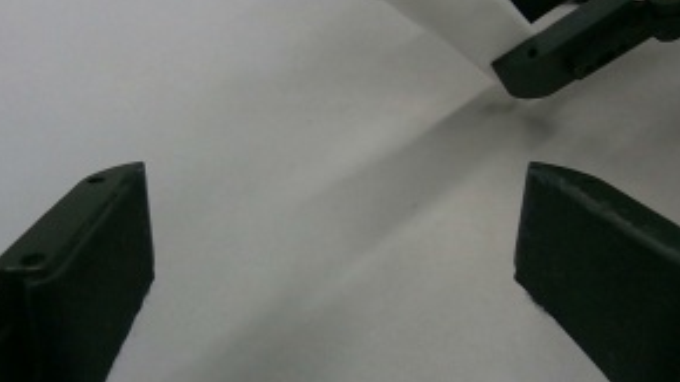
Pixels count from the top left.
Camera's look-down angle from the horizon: 54°
